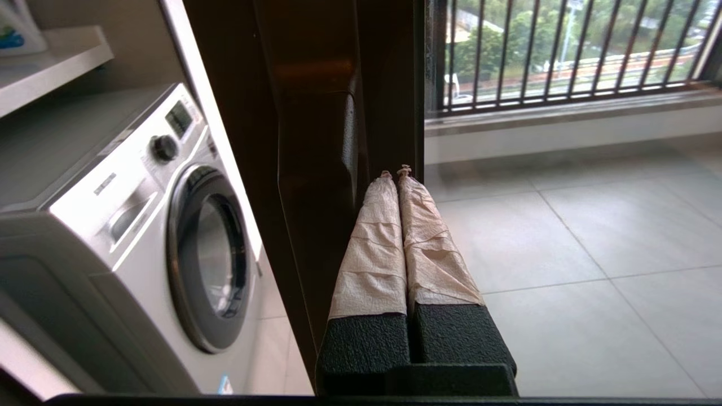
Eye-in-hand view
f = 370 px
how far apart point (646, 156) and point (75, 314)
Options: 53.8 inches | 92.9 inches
92.9 inches
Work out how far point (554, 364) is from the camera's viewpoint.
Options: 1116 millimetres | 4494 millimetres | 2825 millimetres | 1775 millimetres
1116 millimetres
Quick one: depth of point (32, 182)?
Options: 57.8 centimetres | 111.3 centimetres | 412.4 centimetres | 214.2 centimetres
57.8 centimetres
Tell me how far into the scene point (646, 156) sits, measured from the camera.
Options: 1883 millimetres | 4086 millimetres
1883 millimetres
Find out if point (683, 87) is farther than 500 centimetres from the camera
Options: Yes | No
No
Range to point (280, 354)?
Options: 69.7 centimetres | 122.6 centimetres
122.6 centimetres
